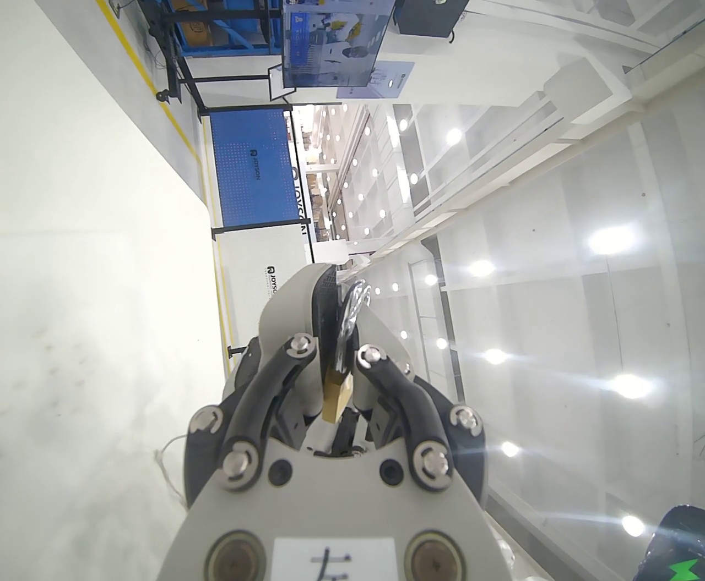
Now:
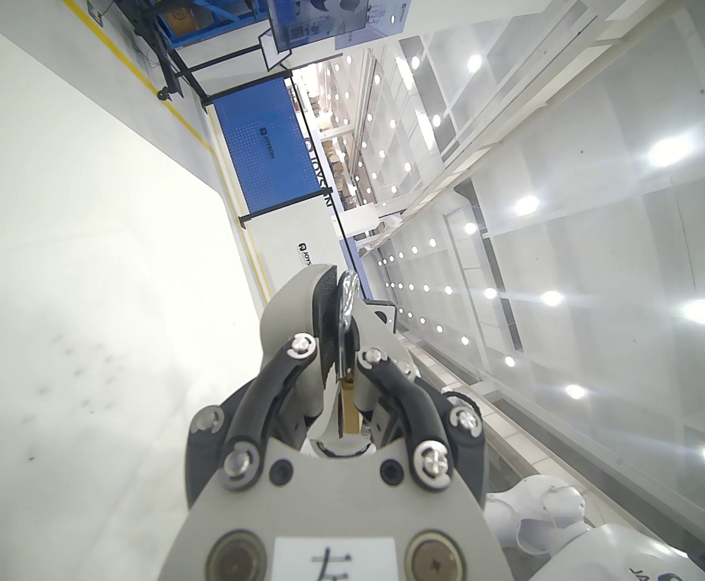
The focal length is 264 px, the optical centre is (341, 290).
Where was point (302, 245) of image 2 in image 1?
[270, 268]
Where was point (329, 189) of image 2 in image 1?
[308, 220]
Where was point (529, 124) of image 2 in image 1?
[492, 198]
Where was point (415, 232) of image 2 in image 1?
[380, 274]
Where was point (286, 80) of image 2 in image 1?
[285, 112]
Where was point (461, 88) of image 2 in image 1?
[439, 156]
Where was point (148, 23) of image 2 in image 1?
[165, 27]
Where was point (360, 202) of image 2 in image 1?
[333, 237]
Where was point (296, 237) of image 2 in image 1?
[266, 259]
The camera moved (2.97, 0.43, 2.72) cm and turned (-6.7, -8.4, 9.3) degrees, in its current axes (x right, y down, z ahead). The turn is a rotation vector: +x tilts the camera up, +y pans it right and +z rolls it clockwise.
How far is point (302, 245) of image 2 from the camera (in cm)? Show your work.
Match in image 1: (270, 268)
Lens distortion: small
Without the rotation = (270, 268) rotated by (6.7, 8.4, -9.3) degrees = (304, 246)
Shift in x = 304 - 302 = 2 px, too small to triangulate
Depth by eye ≈ 316.8 cm
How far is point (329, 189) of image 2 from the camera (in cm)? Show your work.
Match in image 1: (308, 220)
Lens distortion: small
Without the rotation = (308, 220) rotated by (6.7, 8.4, -9.3) degrees = (333, 190)
Shift in x = 333 - 329 = 4 px, too small to triangulate
Depth by eye ≈ 310.4 cm
